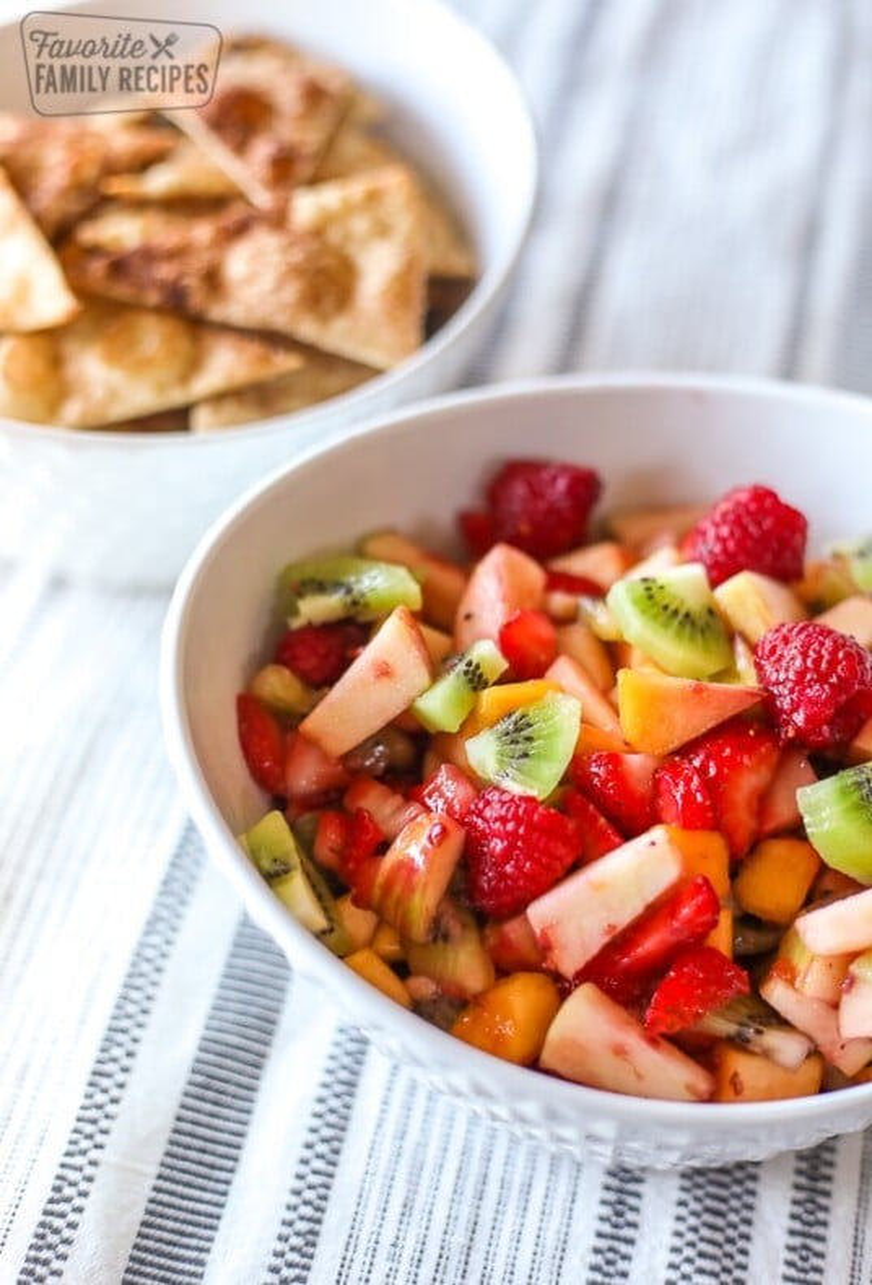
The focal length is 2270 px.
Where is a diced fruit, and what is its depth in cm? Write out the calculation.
Position in the image: (619, 1051)
Edge pixels: (552, 1022), (711, 1093)
Apparent size = √((711 − 552)² + (1093 − 1022)²) = 174 px
Actual size ≈ 2.9 cm
Distance from the camera = focal length × actual size / apparent size = 2270 × 2.9 / 174 = 37.8 cm
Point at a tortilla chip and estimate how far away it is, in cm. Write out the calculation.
Position in the image: (274, 265)
Edge pixels: (62, 252), (423, 272)
Apparent size = √((423 − 62)² + (272 − 252)²) = 362 px
Actual size ≈ 7.7 cm
Distance from the camera = focal length × actual size / apparent size = 2270 × 7.7 / 362 = 48.3 cm
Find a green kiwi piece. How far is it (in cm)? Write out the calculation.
Position in the image: (345, 589)
Edge pixels: (279, 592), (420, 586)
Apparent size = √((420 − 279)² + (592 − 586)²) = 141 px
Actual size ≈ 2.7 cm
Distance from the camera = focal length × actual size / apparent size = 2270 × 2.7 / 141 = 43.5 cm
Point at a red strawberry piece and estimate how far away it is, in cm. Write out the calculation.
Position in the image: (654, 940)
Edge pixels: (599, 986), (713, 890)
Apparent size = √((713 − 599)² + (986 − 890)²) = 149 px
Actual size ≈ 2.5 cm
Distance from the camera = focal length × actual size / apparent size = 2270 × 2.5 / 149 = 38.1 cm
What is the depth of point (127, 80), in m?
0.49
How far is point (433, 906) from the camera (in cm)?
38.3
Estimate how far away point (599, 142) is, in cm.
61.1
